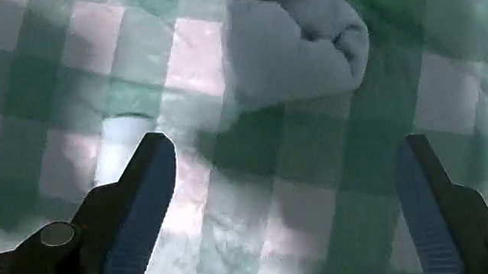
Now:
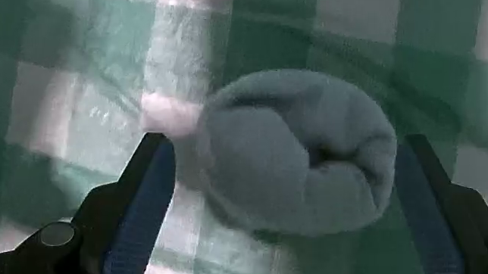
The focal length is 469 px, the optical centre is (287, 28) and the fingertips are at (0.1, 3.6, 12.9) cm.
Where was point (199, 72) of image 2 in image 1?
out of view
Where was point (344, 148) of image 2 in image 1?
[328, 33]
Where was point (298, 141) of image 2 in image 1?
[295, 26]
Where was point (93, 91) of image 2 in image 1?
[137, 20]
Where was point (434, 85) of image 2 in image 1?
[399, 4]
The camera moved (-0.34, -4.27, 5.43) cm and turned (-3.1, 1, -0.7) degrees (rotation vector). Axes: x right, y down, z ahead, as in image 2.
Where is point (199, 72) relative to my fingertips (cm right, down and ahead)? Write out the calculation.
In image 1: out of view, so can't triangulate
Estimated depth: about 17.0 cm
Right of the camera = (x - centre x) * depth / focal length = (199 - 287) * 17.0 / 469 = -3.2 cm
Down from the camera = (y - centre y) * depth / focal length = (72 - 28) * 17.0 / 469 = 1.6 cm
From the fingertips = (right, down, depth) - fingertips = (-3.2, 1.6, 17.0) - (0.1, 3.6, 12.9) = (-3.3, -2.0, 4.1) cm
Is that point where the fingertips would close? no
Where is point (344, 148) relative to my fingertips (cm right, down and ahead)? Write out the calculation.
In image 1: (328, 33)
Lens distortion: small
Corrected for the turn = (328, 33) rotated by (3.1, -1, 0.7) degrees = (320, 8)
Parallax in y = 8 - 148 = -140 px
Pixels from centre = 8 - 28 = -20 px
Depth = (focal length * move down - pixels from centre * move ahead) / parallax = (469 * (-4.27) - (-20) * 5.43) / (-140) = (-2002.63 - (-108.6)) / (-140) = -1894.03 / (-140) = 13.5 cm
Right of the camera: about 1.7 cm
Down from the camera: about 3.6 cm
From the fingertips = (right, down, depth) - fingertips = (1.7, 3.6, 13.5) - (0.1, 3.6, 12.9) = (1.6, 0.0, 0.6) cm
Is that point where the fingertips would close? maybe
